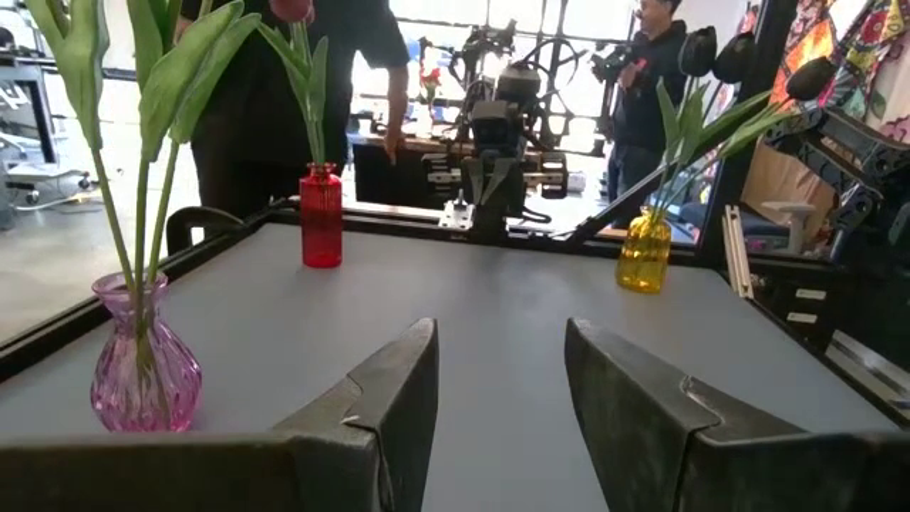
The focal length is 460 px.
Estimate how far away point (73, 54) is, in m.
0.194
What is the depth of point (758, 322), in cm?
57.0
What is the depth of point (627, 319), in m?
0.543
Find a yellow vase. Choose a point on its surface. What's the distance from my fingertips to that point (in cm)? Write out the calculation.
Where the fingertips would meet: pixel (502, 340), depth ≈ 11.0 cm
Yellow vase: pixel (643, 252), depth ≈ 61.7 cm
Ahead = object depth - fingertip depth = 61.7 - 11.0 = 50.7 cm
Right of the fingertips ≈ 23.7 cm
Down from the fingertips ≈ -3.0 cm
Total distance = sqrt(ahead^2 + right^2 + down^2) = sqrt(50.7^2 + 23.7^2 + (-3.0)^2) = 56.0 cm
